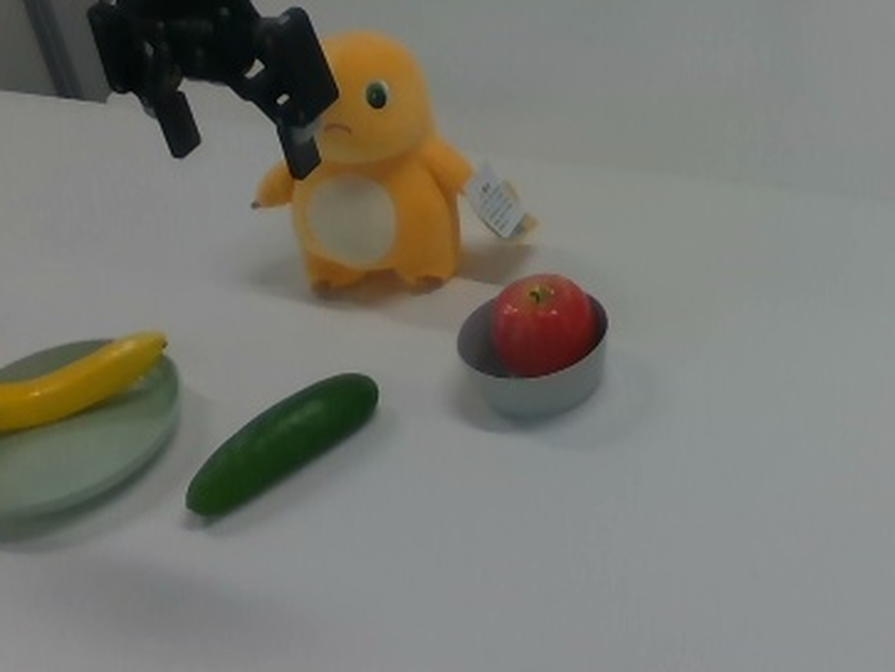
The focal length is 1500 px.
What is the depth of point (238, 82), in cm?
83.6
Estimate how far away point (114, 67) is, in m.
0.89
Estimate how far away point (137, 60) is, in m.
0.91
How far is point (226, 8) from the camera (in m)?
0.82
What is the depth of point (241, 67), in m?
0.84
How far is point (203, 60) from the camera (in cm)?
83.4
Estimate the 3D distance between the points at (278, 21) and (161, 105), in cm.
12.5
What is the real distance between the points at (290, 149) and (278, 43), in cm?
7.5
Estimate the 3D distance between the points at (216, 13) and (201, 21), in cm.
1.3
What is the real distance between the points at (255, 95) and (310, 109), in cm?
3.4
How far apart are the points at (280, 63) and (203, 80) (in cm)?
6.6
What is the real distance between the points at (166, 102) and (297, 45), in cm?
12.4
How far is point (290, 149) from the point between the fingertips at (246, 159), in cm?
5.5
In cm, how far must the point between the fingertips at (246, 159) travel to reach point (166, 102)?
5.8
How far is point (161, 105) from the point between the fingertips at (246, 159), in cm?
5.9
